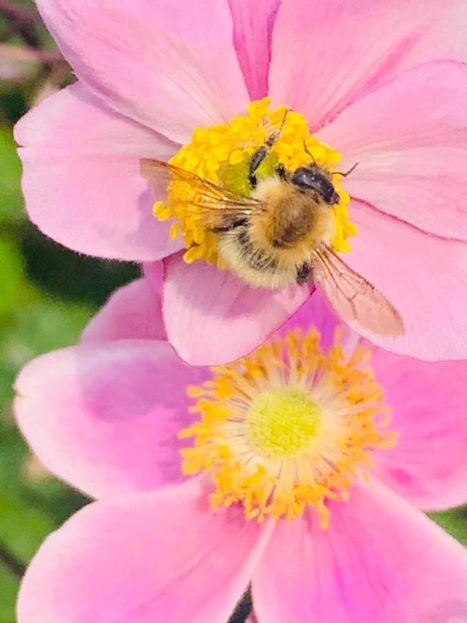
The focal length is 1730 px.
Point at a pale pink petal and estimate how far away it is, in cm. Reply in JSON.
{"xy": [107, 414], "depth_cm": 15.8}
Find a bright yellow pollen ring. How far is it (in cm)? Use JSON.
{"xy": [287, 427], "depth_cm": 16.1}
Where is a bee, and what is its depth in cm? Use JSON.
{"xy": [284, 235], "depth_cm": 14.1}
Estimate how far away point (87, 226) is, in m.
0.15
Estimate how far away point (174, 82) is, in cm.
14.7
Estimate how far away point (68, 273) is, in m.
0.21
